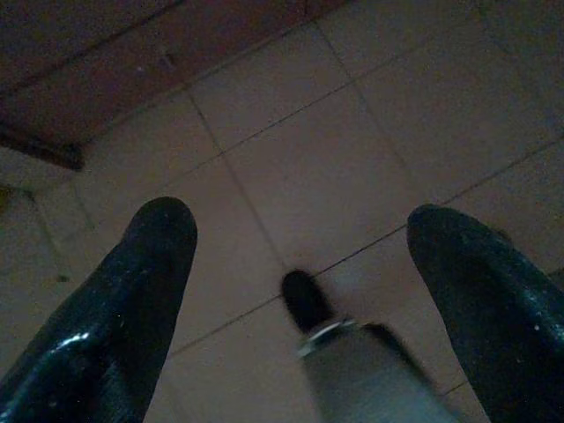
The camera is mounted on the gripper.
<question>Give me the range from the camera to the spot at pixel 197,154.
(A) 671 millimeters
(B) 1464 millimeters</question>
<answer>A</answer>
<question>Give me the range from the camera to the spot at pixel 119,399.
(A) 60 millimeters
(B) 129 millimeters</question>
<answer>A</answer>
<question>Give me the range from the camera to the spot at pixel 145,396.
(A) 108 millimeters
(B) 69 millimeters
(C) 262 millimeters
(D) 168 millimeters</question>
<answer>B</answer>
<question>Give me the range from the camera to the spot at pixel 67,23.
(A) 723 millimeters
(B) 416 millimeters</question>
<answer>B</answer>
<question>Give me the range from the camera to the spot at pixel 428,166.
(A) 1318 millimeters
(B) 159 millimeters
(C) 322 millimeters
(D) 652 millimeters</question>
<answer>D</answer>
